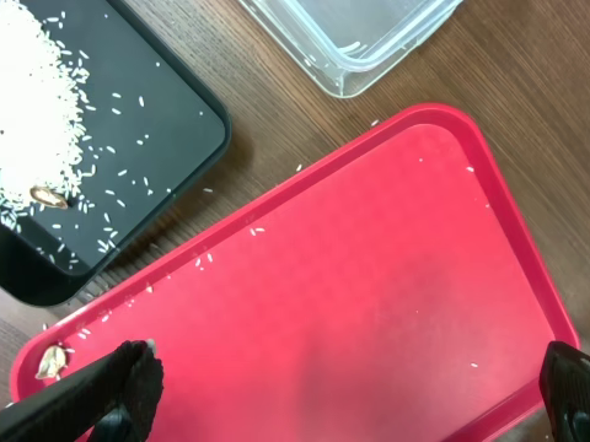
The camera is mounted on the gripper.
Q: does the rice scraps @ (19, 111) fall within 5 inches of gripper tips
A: no
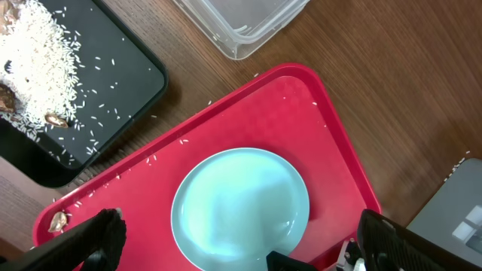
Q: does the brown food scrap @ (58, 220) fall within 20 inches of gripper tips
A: yes
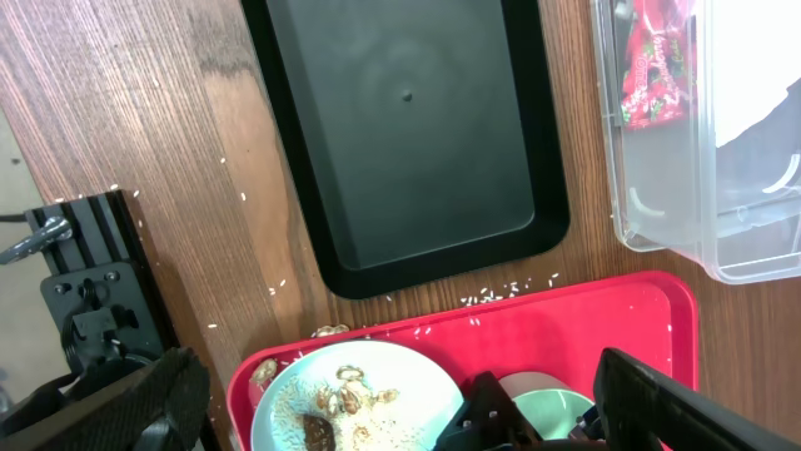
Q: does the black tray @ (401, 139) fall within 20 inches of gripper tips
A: yes
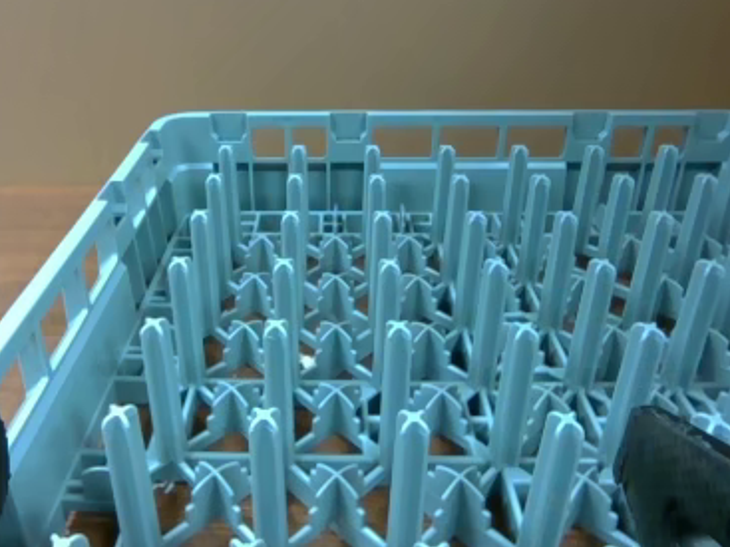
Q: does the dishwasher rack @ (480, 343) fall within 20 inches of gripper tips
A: yes
